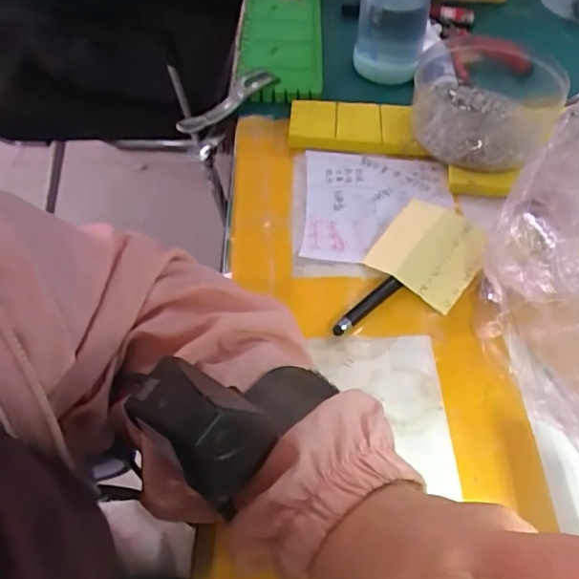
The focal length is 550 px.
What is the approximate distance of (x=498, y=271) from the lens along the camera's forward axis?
330 mm

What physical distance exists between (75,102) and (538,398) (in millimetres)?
1286

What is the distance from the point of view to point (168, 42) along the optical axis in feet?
3.343

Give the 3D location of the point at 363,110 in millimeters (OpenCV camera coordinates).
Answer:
(70, -168, 509)

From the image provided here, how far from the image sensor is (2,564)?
197 mm

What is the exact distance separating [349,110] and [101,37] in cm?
83.5

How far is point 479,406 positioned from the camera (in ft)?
1.087

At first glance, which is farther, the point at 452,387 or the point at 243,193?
the point at 243,193

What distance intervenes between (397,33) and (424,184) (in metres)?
0.213

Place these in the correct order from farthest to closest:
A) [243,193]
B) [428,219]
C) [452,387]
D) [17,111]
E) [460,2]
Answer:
[17,111], [460,2], [243,193], [428,219], [452,387]

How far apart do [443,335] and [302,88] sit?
1.027 ft

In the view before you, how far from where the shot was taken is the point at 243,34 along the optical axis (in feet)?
2.152

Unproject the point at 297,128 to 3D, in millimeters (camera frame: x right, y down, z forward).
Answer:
(8, -146, 496)

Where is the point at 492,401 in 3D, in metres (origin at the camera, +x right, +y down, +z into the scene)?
(0.125, 0.069, 0.329)

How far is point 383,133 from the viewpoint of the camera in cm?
48.2

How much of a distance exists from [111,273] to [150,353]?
0.162 feet

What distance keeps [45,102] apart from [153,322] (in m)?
1.256

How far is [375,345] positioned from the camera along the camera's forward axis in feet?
1.161

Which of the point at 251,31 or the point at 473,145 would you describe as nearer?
the point at 473,145

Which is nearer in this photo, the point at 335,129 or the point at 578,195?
the point at 578,195

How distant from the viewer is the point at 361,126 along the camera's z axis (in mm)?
489

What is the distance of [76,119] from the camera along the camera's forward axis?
52.95 inches

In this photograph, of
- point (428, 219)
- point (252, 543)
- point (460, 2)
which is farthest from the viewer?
point (460, 2)
